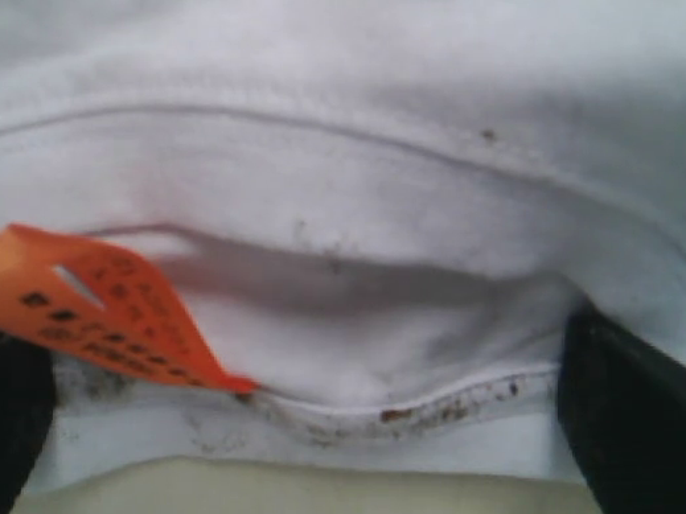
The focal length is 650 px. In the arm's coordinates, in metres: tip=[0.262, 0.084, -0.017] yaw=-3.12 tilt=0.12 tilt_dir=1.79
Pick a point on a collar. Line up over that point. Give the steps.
Collar: at (317, 167)
Where the gripper would land: (310, 363)
Offset right in the image ~ 0.000 m
Offset up in the image ~ 0.042 m
Image right, in the arm's axes = (cos(yaw), sin(yaw)) = (cos(-3.12), sin(-3.12)) = (-1.000, -0.022)
Image up, in the arm's axes = (-sin(yaw), cos(yaw)) = (0.022, -1.000)
Move = offset right * image right + offset up * image up = 0.000 * (-1.000, -0.022) + 0.042 * (0.022, -1.000) = (0.001, -0.042) m
New position = tip + move = (0.262, 0.084) + (0.001, -0.042) = (0.263, 0.042) m
Length of the move = sqrt(0.001**2 + (-0.042)**2) = 0.042 m
Already lined up (within 0.02 m)? 0.042 >= 0.02, so no
